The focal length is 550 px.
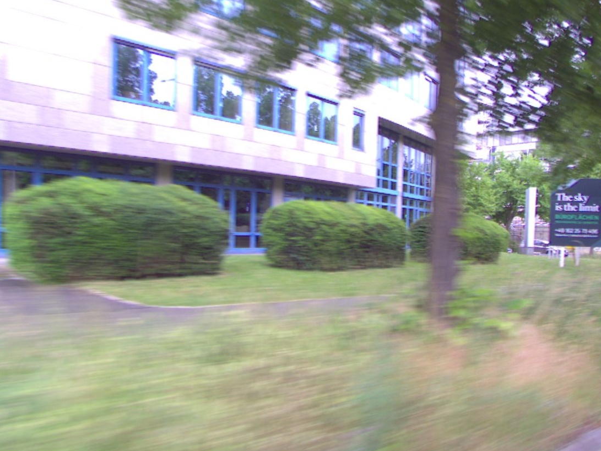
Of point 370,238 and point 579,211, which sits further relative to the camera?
point 579,211

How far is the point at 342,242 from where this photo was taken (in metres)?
16.1

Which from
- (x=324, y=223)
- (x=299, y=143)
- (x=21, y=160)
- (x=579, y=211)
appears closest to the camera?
(x=324, y=223)

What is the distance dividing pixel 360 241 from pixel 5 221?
31.9ft

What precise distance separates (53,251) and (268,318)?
6.88m

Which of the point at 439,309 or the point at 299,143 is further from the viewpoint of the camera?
the point at 299,143

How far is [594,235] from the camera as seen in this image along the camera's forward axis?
80.8 feet

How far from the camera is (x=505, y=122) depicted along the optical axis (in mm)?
6919

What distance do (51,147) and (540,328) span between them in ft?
50.3

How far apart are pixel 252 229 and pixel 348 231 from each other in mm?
7001

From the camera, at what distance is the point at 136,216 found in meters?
11.5

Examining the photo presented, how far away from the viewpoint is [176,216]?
39.8 ft

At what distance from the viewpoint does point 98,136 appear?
54.8 feet

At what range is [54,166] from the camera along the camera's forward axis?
55.5 ft

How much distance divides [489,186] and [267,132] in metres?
36.9

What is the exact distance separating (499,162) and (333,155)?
43.6m

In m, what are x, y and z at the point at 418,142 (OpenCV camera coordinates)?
(7.50, -5.03, 35.02)

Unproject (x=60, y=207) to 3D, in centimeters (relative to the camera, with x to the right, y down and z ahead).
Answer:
(-480, -35, 1088)

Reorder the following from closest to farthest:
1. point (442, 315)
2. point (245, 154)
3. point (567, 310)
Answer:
point (442, 315) → point (567, 310) → point (245, 154)

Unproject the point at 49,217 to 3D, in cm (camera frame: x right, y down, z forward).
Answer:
(-483, -14, 1049)

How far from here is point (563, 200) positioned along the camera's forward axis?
2485 centimetres

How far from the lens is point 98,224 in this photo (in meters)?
11.0

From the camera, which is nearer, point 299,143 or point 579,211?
point 299,143
